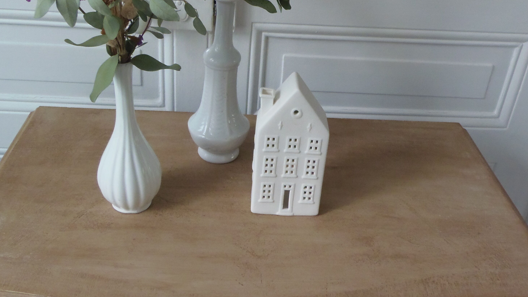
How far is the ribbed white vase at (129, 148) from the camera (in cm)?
73.5
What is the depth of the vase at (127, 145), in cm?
73.5
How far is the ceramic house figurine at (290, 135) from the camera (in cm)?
75.8
